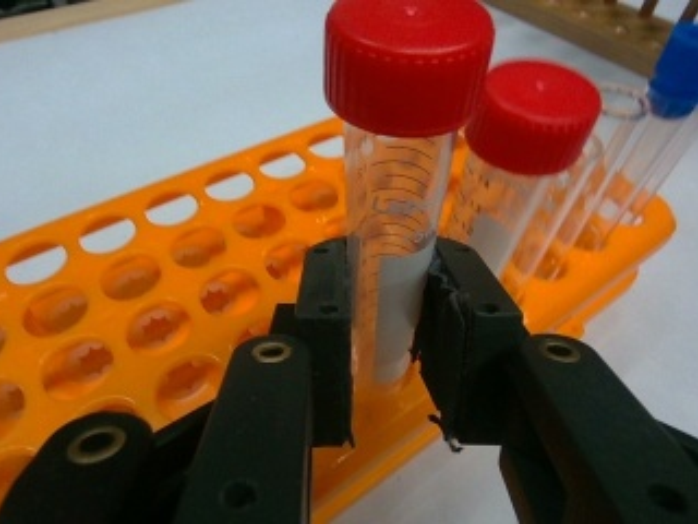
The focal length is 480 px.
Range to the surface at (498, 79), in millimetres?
The surface at (498, 79) sits 80 millimetres from the camera.
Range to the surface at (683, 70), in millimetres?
The surface at (683, 70) sits 118 millimetres from the camera.
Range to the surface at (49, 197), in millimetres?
The surface at (49, 197) sits 239 millimetres from the camera.
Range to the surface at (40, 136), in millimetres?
The surface at (40, 136) sits 271 millimetres from the camera.
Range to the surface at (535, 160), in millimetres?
The surface at (535, 160) sits 79 millimetres from the camera.
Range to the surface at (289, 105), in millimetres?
The surface at (289, 105) sits 301 millimetres from the camera.
